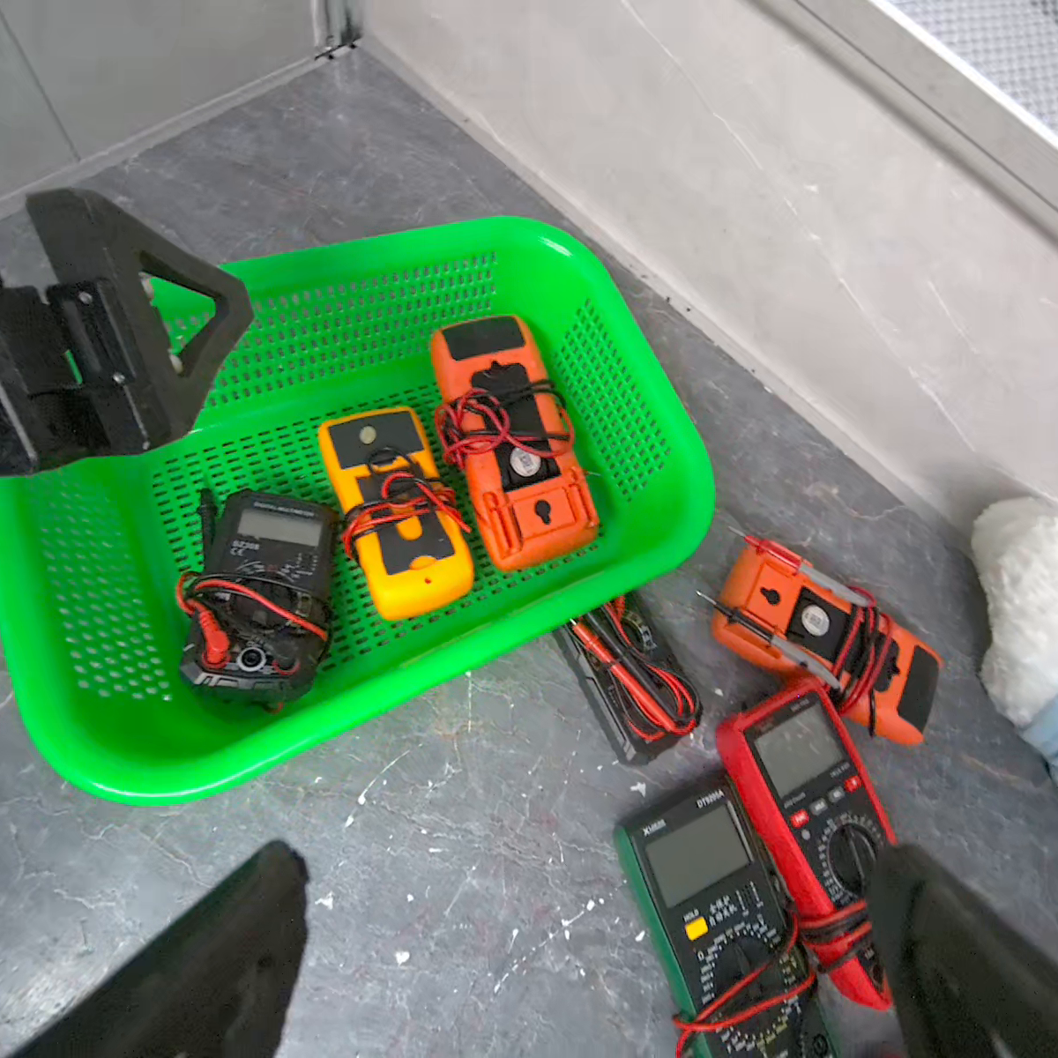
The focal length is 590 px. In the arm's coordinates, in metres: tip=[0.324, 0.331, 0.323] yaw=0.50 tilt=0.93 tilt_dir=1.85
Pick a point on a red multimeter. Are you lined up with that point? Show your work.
Red multimeter: at (801, 778)
Going straight down, the gripper lands at: (466, 834)
Offset right in the picture ≈ 0.207 m
Offset up in the picture ≈ 0.031 m
Picture right, in the arm's axes = (cos(yaw), sin(yaw)) = (cos(0.50), sin(0.50)) = (0.878, 0.479)
Picture up, in the arm's axes = (-sin(yaw), cos(yaw)) = (-0.479, 0.878)
Move = offset right × picture right + offset up × picture up = 0.207 × (0.878, 0.479) + 0.031 × (-0.479, 0.878) = (0.167, 0.126) m
Goal = tip + move = (0.324, 0.331) + (0.167, 0.126) = (0.491, 0.457) m
Length of the move = √(0.167² + 0.126²) = 0.209 m
Lined up (within 0.02 m)? 0.209 ≥ 0.02, so no
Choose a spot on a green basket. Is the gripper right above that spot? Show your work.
Green basket: at (629, 402)
Going straight down, the gripper lands at: (466, 834)
Offset right in the picture ≈ 0.083 m
Offset up in the picture ≈ 0.264 m
Picture right, in the arm's axes = (cos(yaw), sin(yaw)) = (cos(0.50), sin(0.50)) = (0.878, 0.479)
Picture up, in the arm's axes = (-sin(yaw), cos(yaw)) = (-0.479, 0.878)
Move = offset right × picture right + offset up × picture up = 0.083 × (0.878, 0.479) + 0.264 × (-0.479, 0.878) = (-0.054, 0.272) m
Goal = tip + move = (0.324, 0.331) + (-0.054, 0.272) = (0.270, 0.603) m
Length of the move = √((-0.054)² + 0.272²) = 0.277 m
Lined up (within 0.02 m)? 0.277 ≥ 0.02, so no
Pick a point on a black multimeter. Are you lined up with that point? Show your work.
Black multimeter: at (263, 596)
Going straight down, the gripper lands at: (466, 834)
Offset right in the picture ≈ -0.128 m
Offset up in the picture ≈ 0.113 m
Picture right, in the arm's axes = (cos(yaw), sin(yaw)) = (cos(0.50), sin(0.50)) = (0.878, 0.479)
Picture up, in the arm's axes = (-sin(yaw), cos(yaw)) = (-0.479, 0.878)
Move = offset right × picture right + offset up × picture up = -0.128 × (0.878, 0.479) + 0.113 × (-0.479, 0.878) = (-0.167, 0.038) m
Goal = tip + move = (0.324, 0.331) + (-0.167, 0.038) = (0.157, 0.369) m
Length of the move = √((-0.167)² + 0.038²) = 0.171 m
Lined up (within 0.02 m)? 0.171 ≥ 0.02, so no
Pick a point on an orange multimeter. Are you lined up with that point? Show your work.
Orange multimeter: at (510, 440)
Going straight down, the gripper lands at: (466, 834)
Offset right in the picture ≈ 0.002 m
Offset up in the picture ≈ 0.226 m
Picture right, in the arm's axes = (cos(yaw), sin(yaw)) = (cos(0.50), sin(0.50)) = (0.878, 0.479)
Picture up, in the arm's axes = (-sin(yaw), cos(yaw)) = (-0.479, 0.878)
Move = offset right × picture right + offset up × picture up = 0.002 × (0.878, 0.479) + 0.226 × (-0.479, 0.878) = (-0.106, 0.199) m
Goal = tip + move = (0.324, 0.331) + (-0.106, 0.199) = (0.218, 0.530) m
Length of the move = √((-0.106)² + 0.199²) = 0.225 m
Lined up (within 0.02 m)? 0.225 ≥ 0.02, so no
